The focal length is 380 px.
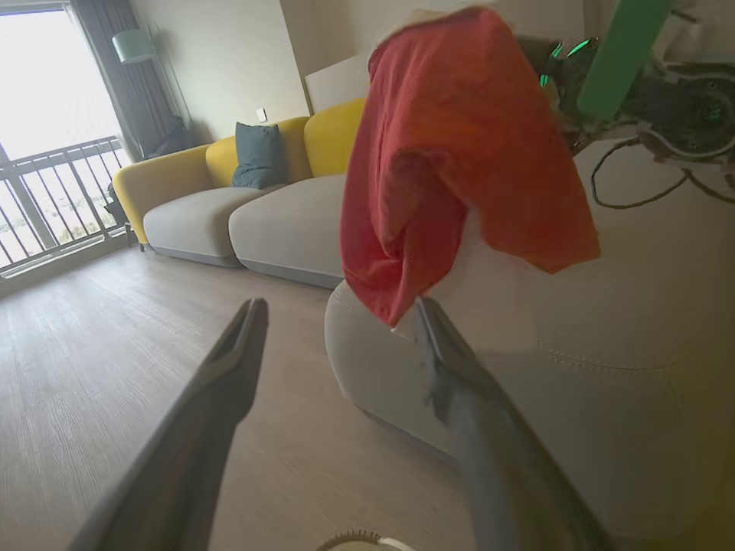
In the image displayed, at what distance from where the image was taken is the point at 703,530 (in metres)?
0.53

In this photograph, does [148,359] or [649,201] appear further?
[148,359]

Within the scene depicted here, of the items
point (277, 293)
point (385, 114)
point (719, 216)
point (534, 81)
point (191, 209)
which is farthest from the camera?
point (191, 209)

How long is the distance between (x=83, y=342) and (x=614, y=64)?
1.99m

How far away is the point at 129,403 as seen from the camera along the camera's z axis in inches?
42.95

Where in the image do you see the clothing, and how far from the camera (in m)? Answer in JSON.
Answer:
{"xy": [468, 138], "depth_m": 0.185}

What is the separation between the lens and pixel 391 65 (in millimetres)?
212

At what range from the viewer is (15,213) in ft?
8.87

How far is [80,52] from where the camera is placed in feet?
9.23

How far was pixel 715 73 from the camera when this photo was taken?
172mm

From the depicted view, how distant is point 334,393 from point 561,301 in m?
0.64

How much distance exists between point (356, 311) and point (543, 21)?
1313 mm

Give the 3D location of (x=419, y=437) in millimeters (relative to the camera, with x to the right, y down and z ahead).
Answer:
(86, 272, 640)

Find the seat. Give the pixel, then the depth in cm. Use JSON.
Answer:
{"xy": [628, 367], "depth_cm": 39.1}

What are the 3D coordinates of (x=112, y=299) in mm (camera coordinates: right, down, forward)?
(-1401, 134, 1984)

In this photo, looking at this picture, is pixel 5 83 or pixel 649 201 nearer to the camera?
pixel 649 201

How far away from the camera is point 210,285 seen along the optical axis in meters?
1.83

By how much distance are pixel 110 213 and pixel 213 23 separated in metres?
1.70

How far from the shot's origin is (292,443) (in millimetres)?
833
